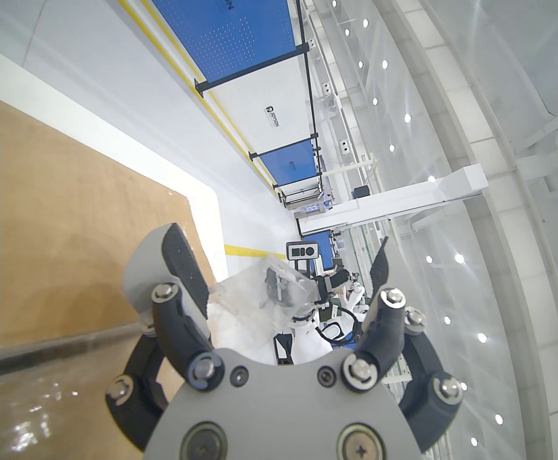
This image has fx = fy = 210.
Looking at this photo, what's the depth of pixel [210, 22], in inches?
62 inches
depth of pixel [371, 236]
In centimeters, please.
714 centimeters
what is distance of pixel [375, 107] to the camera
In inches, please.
266 inches
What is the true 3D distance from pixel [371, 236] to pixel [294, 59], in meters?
6.23 meters
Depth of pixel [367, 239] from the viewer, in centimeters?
692 centimeters
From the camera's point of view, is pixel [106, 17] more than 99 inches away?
no
